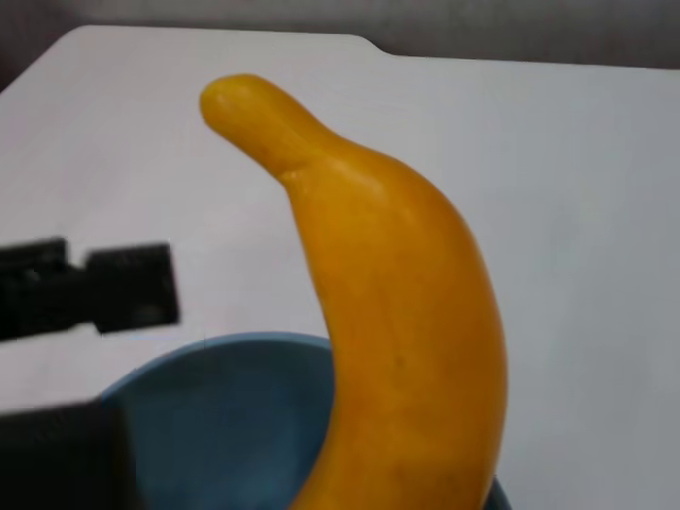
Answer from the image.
Which one is closer to the lens, the spot at (523, 395) or the spot at (520, 113), in this image?
Answer: the spot at (523, 395)
Tell me if the spot at (562, 439) is beyond 40 centimeters from the camera. Yes or no?
Answer: no
What distance separates the spot at (661, 405) from the spot at (626, 408), in centimetres?
Answer: 1.5 centimeters
